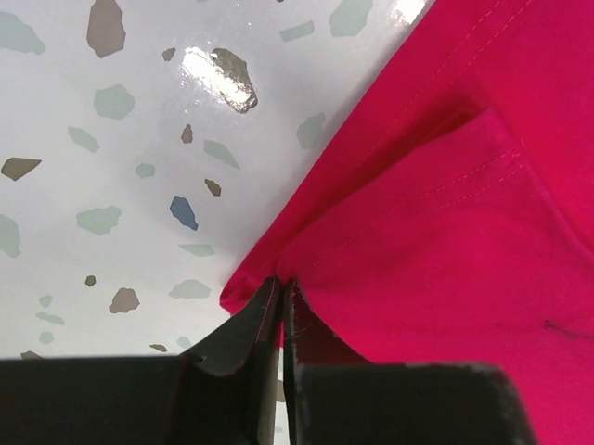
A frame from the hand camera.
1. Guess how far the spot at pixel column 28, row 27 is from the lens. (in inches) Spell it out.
Five inches
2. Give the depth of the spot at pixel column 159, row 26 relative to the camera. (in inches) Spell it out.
Four inches
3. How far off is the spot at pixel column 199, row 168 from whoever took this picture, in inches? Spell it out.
Five inches
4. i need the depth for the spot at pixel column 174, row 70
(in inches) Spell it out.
Five inches
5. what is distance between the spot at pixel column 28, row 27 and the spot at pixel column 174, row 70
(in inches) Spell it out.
Two inches
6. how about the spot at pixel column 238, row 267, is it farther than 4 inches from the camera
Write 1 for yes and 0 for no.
1
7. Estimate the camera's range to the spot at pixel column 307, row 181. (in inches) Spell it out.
Five inches
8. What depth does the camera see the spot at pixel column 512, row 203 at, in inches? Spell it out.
Five inches
